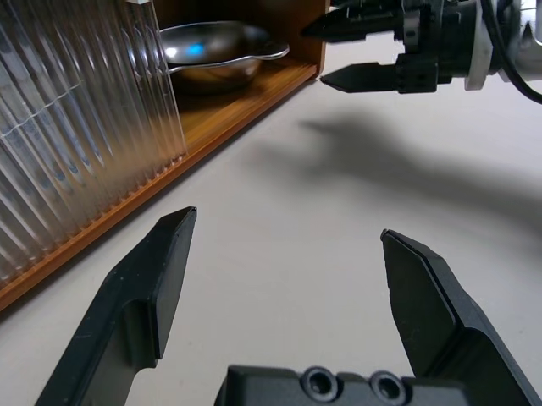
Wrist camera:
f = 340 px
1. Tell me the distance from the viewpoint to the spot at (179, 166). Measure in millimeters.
Around 268 mm.
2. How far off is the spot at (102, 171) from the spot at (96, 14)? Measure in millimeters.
Around 93 mm.
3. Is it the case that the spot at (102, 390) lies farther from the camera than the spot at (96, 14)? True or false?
False.
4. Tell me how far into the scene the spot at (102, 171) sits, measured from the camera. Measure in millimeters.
Around 220 mm.
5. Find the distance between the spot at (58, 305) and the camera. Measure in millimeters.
Around 214 mm.
